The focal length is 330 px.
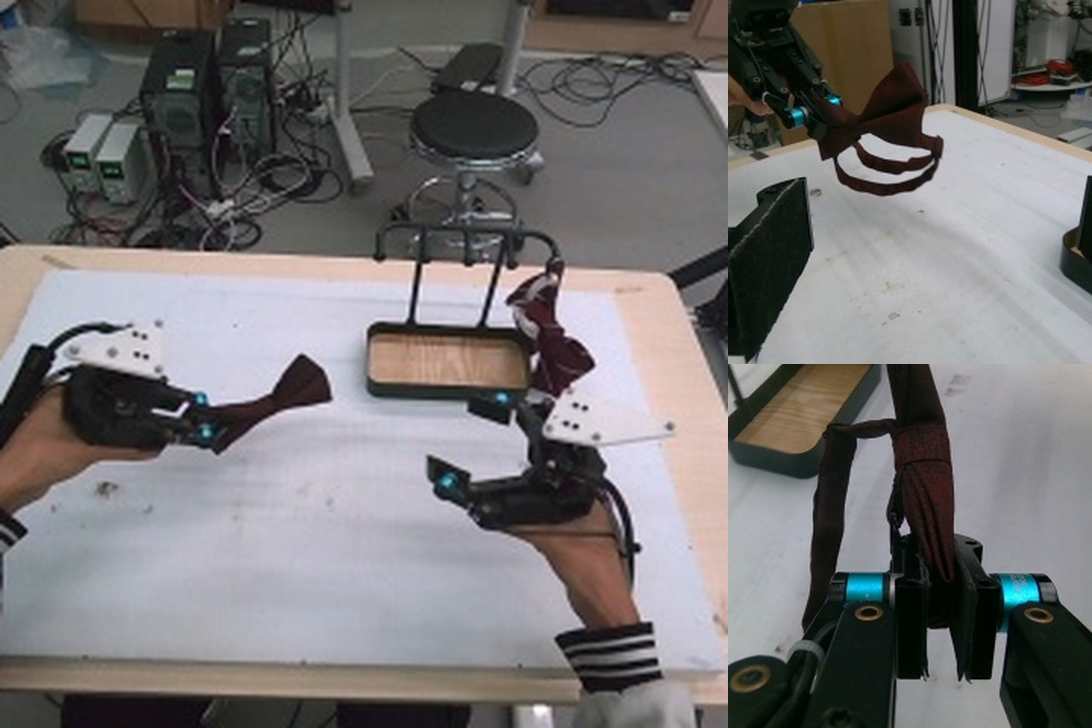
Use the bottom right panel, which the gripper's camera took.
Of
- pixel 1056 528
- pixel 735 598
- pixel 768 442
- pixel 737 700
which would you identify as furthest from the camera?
pixel 768 442

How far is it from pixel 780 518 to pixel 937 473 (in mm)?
214

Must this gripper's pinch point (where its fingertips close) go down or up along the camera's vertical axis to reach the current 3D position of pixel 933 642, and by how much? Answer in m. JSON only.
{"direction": "down", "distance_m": 0.059}

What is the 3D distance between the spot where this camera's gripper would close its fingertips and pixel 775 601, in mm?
163

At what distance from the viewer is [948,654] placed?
217 mm

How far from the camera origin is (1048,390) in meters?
0.398

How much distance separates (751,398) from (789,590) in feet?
0.694

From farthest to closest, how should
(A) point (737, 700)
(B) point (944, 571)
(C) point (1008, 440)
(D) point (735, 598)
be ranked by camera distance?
(C) point (1008, 440)
(D) point (735, 598)
(B) point (944, 571)
(A) point (737, 700)

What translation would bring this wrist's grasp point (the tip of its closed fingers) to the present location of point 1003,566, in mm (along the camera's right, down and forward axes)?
(64, 10, 144)

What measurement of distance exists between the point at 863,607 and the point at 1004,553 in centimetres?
20.9

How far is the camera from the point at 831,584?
0.086 m

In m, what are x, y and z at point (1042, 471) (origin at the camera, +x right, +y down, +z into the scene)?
(0.128, -0.072, 0.318)

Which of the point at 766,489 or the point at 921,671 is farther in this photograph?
the point at 766,489

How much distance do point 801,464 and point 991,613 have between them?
253mm

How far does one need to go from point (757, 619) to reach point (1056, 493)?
27.1 cm

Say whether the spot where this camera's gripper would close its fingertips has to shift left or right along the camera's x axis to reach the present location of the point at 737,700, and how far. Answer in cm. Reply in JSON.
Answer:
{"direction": "left", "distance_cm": 3.4}

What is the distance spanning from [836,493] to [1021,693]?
0.117 meters

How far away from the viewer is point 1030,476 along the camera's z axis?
0.313 meters

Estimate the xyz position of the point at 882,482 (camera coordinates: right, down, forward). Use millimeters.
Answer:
(-26, -58, 301)

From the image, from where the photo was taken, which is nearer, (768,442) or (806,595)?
(806,595)

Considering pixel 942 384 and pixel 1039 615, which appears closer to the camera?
pixel 1039 615

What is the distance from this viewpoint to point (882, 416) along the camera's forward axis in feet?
1.170

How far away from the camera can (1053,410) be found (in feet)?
1.232

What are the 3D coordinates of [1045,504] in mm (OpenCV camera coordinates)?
(120, -37, 294)

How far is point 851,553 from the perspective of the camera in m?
0.258

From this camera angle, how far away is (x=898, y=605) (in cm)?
8.1

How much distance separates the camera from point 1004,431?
0.350 meters
